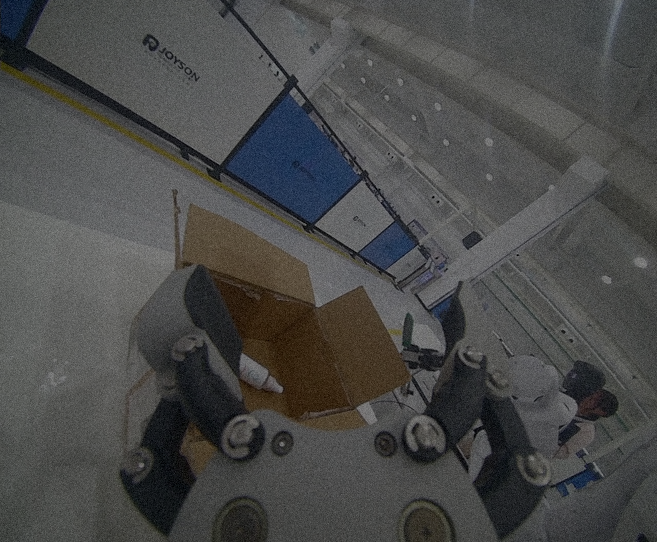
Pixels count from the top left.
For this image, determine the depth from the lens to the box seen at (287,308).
20.9 inches
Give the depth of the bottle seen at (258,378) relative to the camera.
18.6 inches
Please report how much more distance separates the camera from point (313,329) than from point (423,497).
19.6 inches
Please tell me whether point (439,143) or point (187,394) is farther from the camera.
point (439,143)
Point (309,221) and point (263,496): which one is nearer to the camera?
point (263,496)
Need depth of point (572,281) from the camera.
213.1 inches
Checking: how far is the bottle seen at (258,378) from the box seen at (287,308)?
5.8 inches
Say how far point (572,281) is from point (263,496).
304.5 inches
